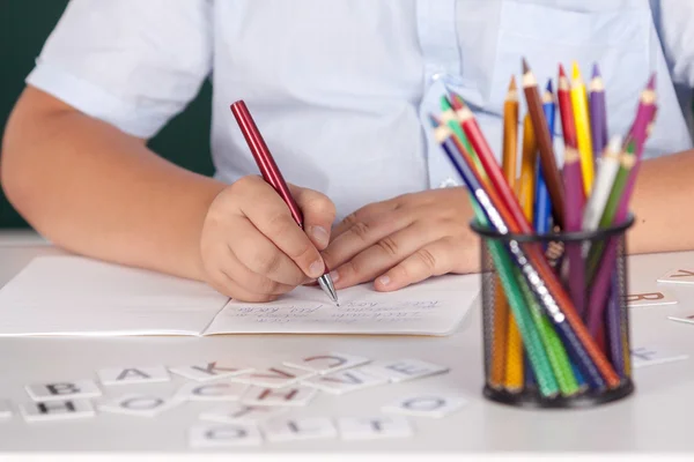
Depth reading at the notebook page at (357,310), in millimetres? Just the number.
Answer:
1156
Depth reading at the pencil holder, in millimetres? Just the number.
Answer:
902
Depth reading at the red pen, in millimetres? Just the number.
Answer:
1159
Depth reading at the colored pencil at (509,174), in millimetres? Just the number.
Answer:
931
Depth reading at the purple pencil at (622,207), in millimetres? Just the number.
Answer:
902
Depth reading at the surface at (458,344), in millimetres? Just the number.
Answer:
1063
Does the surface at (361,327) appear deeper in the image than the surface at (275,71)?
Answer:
nope
